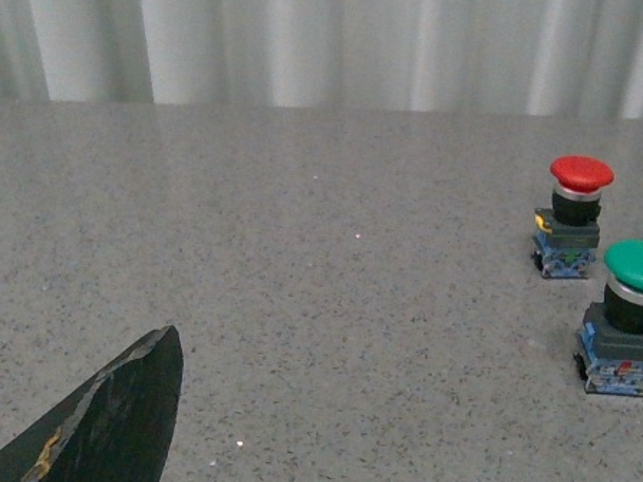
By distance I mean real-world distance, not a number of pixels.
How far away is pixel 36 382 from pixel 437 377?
0.675 ft

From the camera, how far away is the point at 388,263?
39.4 centimetres

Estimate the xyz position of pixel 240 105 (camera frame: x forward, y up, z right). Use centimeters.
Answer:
(69.7, 16.5, -9.8)

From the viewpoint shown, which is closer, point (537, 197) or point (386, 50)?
point (537, 197)

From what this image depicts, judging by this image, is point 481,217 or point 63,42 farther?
point 63,42

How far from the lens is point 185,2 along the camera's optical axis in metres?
0.634

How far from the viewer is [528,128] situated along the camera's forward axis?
63.6 centimetres

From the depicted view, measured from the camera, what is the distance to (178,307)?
0.354m

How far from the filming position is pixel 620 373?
279 mm

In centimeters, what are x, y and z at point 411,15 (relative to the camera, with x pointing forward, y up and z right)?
(62.0, 25.0, 9.9)

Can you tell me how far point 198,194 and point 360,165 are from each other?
15.3cm

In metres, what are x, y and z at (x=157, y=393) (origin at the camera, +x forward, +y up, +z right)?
(0.090, -0.023, -0.025)

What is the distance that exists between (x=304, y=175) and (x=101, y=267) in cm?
19.9

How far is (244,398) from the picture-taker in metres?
0.291

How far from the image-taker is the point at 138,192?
0.492 metres

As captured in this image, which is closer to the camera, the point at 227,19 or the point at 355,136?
the point at 355,136

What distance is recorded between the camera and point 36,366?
31.3cm

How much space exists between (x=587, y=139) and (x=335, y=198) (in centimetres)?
31.5

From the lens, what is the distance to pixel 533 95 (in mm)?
649

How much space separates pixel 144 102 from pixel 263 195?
0.308 m

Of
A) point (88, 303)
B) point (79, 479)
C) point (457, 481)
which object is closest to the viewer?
point (79, 479)

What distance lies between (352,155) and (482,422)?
33.7 cm

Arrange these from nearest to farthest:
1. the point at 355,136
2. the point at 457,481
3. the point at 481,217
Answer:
the point at 457,481
the point at 481,217
the point at 355,136
